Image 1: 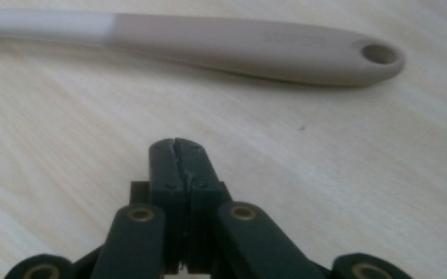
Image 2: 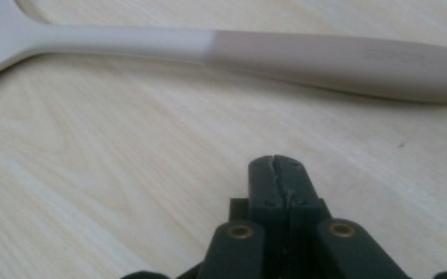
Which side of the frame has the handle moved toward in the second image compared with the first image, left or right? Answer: Right.
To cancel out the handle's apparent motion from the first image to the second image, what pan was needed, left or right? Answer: Right.
